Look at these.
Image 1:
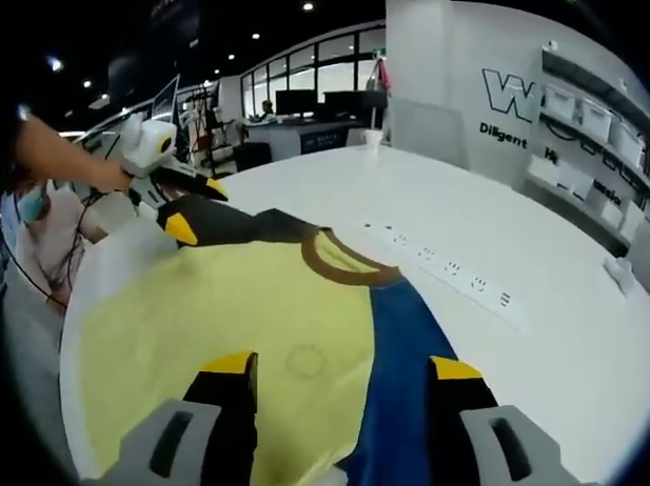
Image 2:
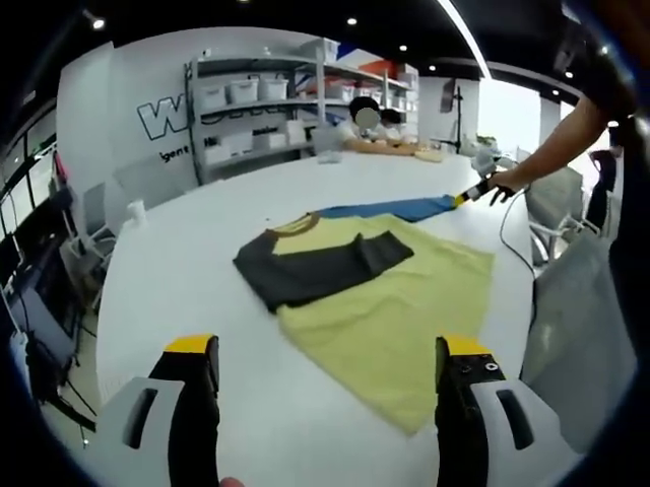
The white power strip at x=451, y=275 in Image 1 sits 0.244 m from the camera.
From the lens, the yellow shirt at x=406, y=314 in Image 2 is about 0.265 m away.
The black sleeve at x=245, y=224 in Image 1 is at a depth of 0.345 m.
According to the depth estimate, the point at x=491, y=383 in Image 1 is 0.126 m from the camera.
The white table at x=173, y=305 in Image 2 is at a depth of 0.280 m.
